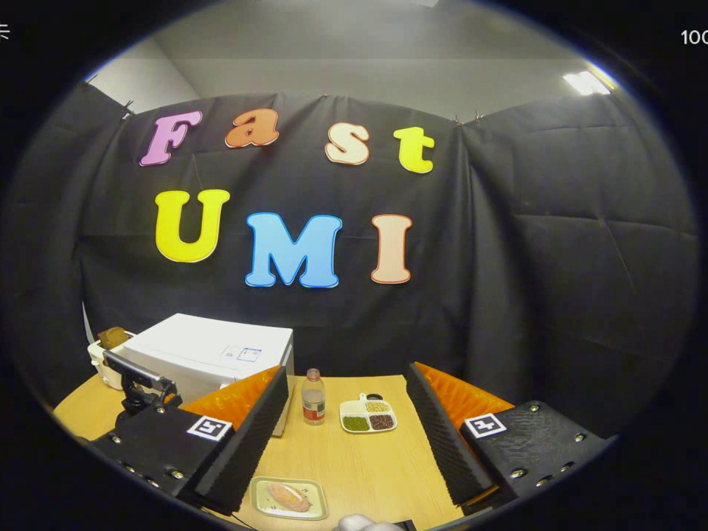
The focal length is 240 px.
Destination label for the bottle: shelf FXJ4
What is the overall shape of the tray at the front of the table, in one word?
Rectangular
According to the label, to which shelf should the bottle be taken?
Shelf FXJ4
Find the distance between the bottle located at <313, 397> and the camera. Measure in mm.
479
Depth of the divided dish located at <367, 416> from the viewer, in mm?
540
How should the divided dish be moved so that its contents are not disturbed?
It should be kept level and moved slowly so that the contents of its compartments do not spill or mix.
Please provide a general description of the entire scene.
Two black and orange gripper jaws extend over a light wooden table that holds several items, including a large white box-like object and some food containers. Behind the table hangs a black curtain decorated with large colourful letters.
